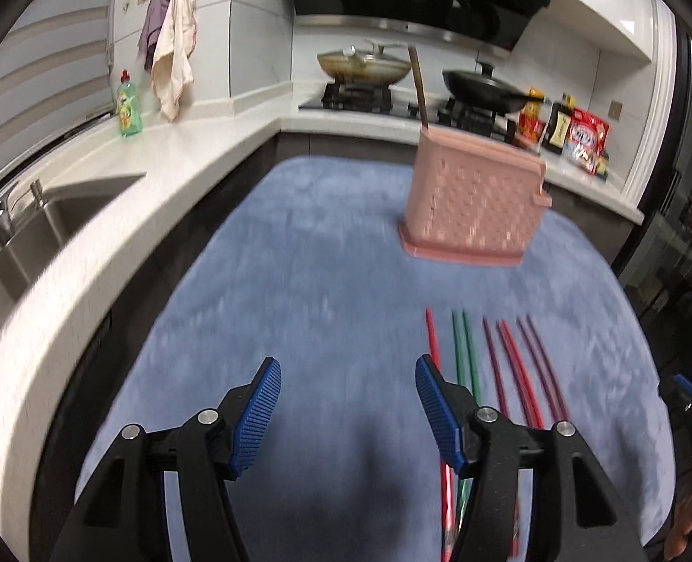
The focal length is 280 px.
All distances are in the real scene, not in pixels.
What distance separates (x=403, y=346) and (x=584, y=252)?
47.3 cm

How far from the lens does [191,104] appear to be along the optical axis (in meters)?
0.59

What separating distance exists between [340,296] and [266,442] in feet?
0.51

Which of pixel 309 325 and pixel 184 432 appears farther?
pixel 309 325

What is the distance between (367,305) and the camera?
273 mm

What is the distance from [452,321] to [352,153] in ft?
1.87

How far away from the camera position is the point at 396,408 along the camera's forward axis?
0.658ft

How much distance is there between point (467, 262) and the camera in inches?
13.30

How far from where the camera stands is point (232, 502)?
5.33 inches

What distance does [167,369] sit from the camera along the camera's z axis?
20.0 cm

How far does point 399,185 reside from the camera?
478mm

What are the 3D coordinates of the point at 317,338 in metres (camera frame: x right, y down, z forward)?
(-0.025, 0.049, 0.241)

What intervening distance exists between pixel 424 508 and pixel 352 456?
0.07 meters

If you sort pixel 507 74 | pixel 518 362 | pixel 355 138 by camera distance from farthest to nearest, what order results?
pixel 507 74
pixel 355 138
pixel 518 362

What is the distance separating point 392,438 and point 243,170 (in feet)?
1.71

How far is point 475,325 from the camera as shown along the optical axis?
0.873ft

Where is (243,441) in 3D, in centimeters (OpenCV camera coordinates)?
(-3.0, 4.6, 6.9)

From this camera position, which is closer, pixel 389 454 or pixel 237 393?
pixel 237 393

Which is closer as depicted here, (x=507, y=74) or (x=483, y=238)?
(x=483, y=238)

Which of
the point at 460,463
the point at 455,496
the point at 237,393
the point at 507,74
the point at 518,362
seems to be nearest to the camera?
the point at 460,463

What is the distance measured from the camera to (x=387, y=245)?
346mm

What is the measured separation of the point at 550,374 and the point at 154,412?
1.210ft

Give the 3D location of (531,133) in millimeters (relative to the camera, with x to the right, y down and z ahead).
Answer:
(764, -613, 869)
